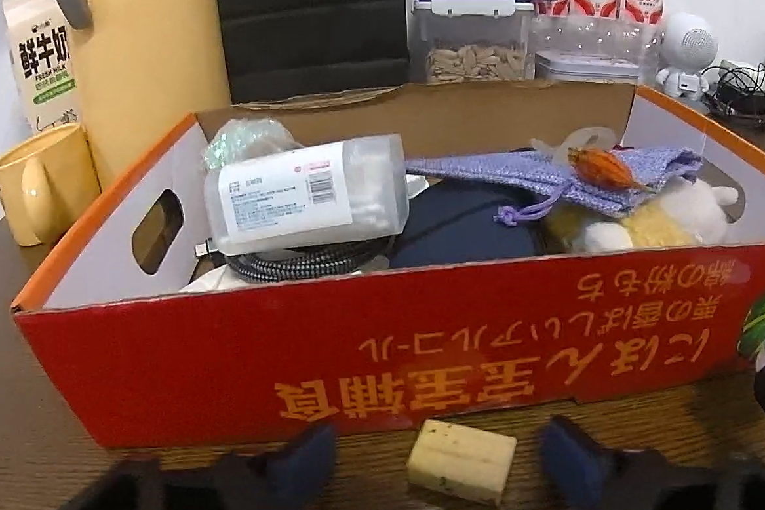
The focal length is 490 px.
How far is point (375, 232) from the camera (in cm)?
18.9
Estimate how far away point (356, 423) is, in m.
0.16
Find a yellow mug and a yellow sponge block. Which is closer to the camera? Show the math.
Yellow mug: at (46, 181), depth ≈ 26.0 cm
Yellow sponge block: at (465, 462), depth ≈ 14.5 cm
Comparison: 14.5 < 26.0
Answer: yellow sponge block
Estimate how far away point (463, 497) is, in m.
0.14
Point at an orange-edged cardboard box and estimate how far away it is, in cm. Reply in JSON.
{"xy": [151, 364], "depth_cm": 12.8}
